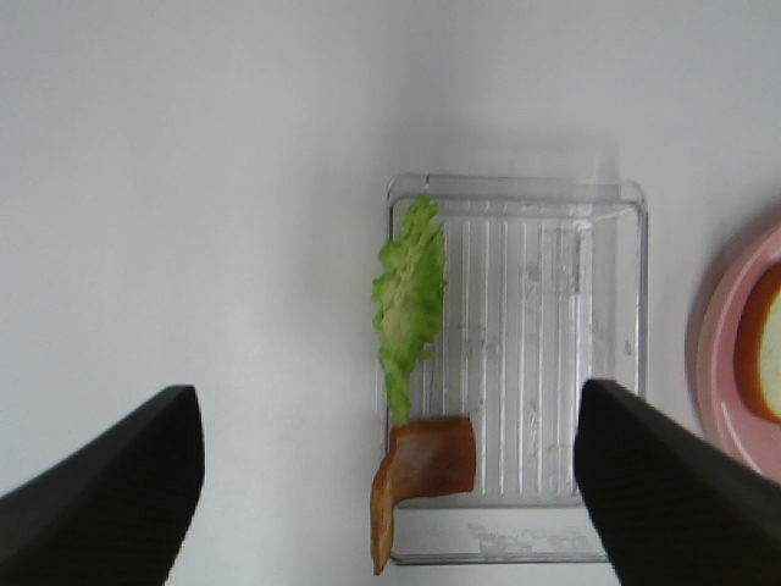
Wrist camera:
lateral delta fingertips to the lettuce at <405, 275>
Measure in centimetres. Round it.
Right 1 cm.

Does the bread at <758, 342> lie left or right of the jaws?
Right.

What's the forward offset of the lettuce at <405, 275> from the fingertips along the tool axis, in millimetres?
175 mm.

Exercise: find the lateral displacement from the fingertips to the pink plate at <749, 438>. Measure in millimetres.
Right 216 mm.

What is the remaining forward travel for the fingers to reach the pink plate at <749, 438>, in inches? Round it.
8 in.

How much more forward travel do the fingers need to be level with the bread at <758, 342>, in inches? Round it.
8 in.

